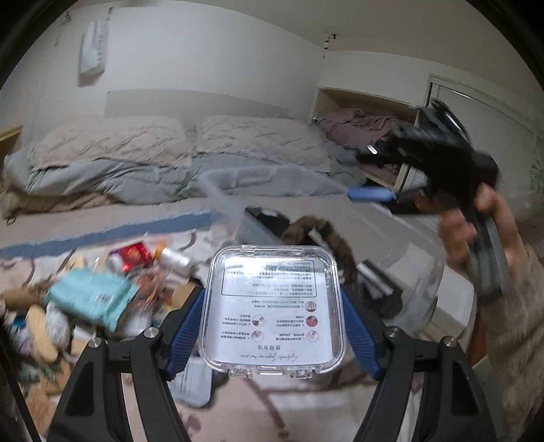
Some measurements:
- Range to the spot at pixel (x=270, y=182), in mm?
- about 461 mm
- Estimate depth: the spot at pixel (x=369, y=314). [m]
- about 0.080 m
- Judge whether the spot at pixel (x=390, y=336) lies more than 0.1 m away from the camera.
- no
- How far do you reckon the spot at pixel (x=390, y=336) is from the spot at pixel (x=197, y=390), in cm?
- about 24.8 cm
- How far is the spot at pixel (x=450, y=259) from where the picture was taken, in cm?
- about 14.6 cm
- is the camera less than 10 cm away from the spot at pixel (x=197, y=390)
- no
